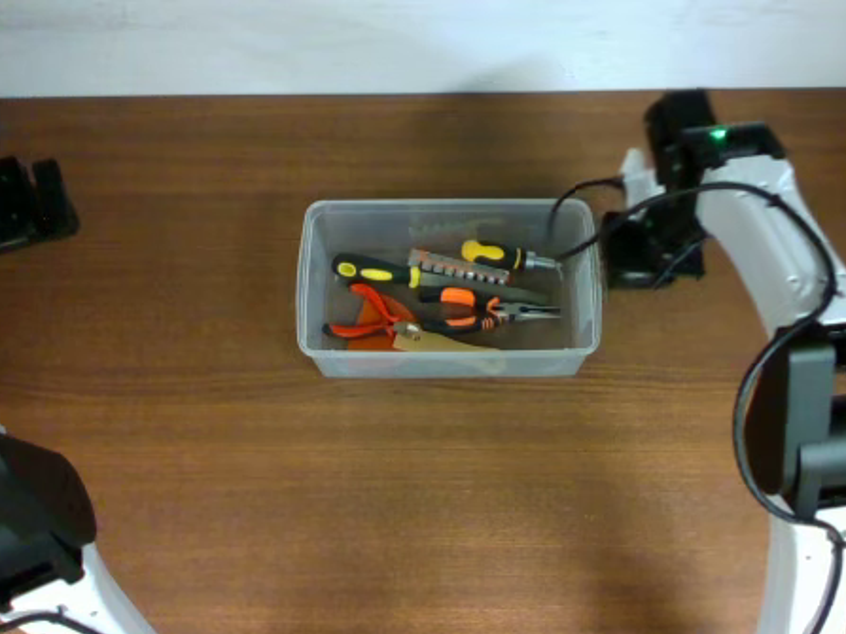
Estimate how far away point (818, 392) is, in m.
0.54
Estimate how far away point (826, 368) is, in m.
0.53
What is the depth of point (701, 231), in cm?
77.1
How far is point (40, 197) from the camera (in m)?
0.70
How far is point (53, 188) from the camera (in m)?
0.70
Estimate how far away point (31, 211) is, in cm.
68.1
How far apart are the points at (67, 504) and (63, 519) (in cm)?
1.8
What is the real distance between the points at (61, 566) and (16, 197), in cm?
31.3
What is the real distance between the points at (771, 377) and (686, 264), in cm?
30.8
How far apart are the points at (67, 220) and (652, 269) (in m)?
0.53
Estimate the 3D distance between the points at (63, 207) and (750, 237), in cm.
54.0
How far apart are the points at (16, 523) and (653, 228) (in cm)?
57.6
